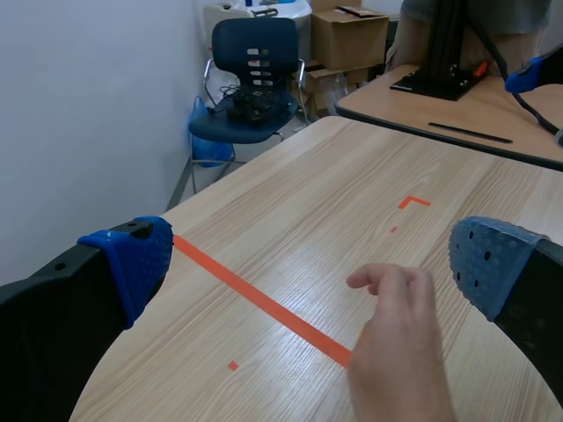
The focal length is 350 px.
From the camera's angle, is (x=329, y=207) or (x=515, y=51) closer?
(x=329, y=207)

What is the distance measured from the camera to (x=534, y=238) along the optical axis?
8.2 centimetres

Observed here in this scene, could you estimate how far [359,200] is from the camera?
23.43 inches

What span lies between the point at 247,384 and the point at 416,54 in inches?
46.32

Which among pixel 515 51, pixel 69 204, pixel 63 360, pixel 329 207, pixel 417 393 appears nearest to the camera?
pixel 63 360

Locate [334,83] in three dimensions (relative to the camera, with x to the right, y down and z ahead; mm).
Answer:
(327, -883, 2257)

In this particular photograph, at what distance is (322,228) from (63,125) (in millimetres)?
879

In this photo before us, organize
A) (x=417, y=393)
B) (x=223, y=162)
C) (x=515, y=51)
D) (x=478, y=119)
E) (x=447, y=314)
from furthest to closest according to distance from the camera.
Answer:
(x=223, y=162), (x=515, y=51), (x=478, y=119), (x=447, y=314), (x=417, y=393)

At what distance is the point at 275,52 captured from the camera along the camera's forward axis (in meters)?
1.681

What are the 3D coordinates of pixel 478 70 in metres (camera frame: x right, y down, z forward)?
(0.570, -0.432, 1.004)

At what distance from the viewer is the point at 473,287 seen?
9.9 cm

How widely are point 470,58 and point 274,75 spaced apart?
97.2 cm

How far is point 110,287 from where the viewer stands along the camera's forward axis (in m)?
0.086

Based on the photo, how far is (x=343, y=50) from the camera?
210.4 cm

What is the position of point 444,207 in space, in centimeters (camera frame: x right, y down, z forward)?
(26.1, -1.6, 56.3)

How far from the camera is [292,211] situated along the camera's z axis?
0.583 meters

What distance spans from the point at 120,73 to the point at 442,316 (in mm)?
1372

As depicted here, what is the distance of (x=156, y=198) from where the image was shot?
1.612 m

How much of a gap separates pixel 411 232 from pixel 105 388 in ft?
1.454

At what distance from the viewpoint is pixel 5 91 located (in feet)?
2.634

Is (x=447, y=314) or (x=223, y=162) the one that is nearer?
(x=447, y=314)

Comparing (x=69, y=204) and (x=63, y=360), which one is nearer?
(x=63, y=360)

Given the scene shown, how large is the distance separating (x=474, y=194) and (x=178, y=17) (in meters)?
1.900
